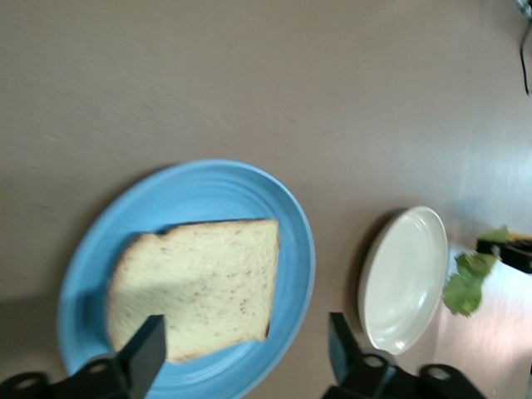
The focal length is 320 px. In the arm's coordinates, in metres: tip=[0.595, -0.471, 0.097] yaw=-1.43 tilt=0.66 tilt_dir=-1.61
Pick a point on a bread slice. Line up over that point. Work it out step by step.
Bread slice: pixel (202, 274)
Where the gripper would land: (184, 274)
Gap right in the image ≈ 0.013 m
Gap up in the image ≈ -0.004 m
Image right, in the arm's axes = (cos(yaw), sin(yaw)) = (cos(-1.43), sin(-1.43)) = (0.140, -0.990)
Image up, in the arm's axes = (-sin(yaw), cos(yaw)) = (0.990, 0.140)
Move = gap right × image right + gap up × image up = 0.013 × (0.140, -0.990) + (-0.004) × (0.990, 0.140) = (-0.002, -0.013) m
Target = tip + move = (0.595, -0.471) + (-0.002, -0.013) = (0.593, -0.484) m
Length of the move = √((-0.002)² + (-0.013)²) = 0.013 m
Lined up already (within 0.02 m)? 0.013 < 0.02, so yes
